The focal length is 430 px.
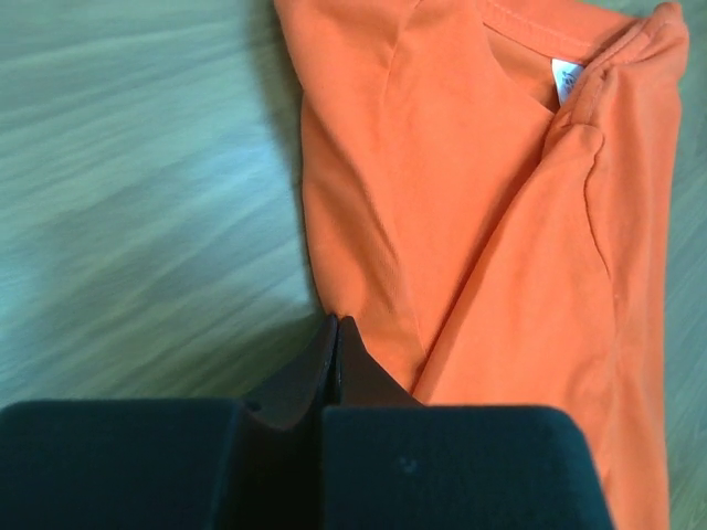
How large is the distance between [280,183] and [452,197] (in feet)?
0.243

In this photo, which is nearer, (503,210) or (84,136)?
(84,136)

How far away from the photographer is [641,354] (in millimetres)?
247

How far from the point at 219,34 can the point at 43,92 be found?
0.048 metres

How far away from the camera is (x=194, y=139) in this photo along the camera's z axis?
0.404ft

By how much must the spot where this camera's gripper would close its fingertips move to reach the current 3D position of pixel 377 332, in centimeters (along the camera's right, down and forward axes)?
(1.3, 0.6, 0.4)

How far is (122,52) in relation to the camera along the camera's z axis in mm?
112

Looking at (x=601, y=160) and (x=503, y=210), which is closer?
(x=503, y=210)

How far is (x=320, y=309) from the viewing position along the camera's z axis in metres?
0.151

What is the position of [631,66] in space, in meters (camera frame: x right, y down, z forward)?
(0.140, -0.104, 0.218)

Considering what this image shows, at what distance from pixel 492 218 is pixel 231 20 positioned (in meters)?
0.126

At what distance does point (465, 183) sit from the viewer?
0.588 feet

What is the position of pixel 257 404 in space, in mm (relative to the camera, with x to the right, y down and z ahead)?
(-17, 23, 73)

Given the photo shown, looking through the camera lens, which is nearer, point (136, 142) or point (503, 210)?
point (136, 142)

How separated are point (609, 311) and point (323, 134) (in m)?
0.183

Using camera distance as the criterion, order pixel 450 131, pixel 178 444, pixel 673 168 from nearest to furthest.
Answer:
pixel 178 444 < pixel 450 131 < pixel 673 168

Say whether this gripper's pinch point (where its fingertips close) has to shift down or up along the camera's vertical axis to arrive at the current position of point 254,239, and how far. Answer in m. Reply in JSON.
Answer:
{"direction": "up", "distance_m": 0.026}

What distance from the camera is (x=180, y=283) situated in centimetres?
12.5

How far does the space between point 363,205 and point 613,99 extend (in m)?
0.163

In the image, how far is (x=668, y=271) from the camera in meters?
0.286

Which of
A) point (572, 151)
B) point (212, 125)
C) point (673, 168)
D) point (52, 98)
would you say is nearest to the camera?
point (52, 98)

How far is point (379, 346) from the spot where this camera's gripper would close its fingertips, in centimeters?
1.9

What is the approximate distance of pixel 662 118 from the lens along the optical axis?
0.241m

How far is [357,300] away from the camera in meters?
0.149

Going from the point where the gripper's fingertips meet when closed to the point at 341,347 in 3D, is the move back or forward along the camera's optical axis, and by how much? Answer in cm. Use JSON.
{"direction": "back", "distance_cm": 3.9}

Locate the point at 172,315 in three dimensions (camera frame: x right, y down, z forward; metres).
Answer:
(-0.053, 0.013, 0.125)
